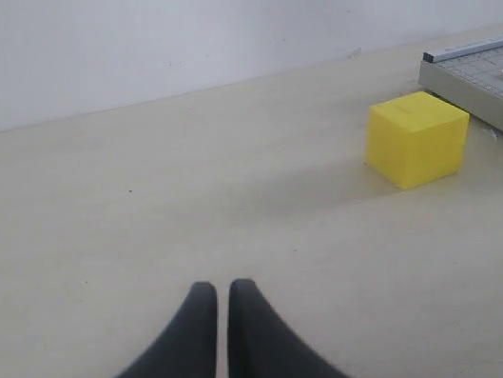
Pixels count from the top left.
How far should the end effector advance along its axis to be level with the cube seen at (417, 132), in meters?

around 0.293 meters

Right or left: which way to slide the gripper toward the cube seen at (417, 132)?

right

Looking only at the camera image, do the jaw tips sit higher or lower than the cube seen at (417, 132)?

lower

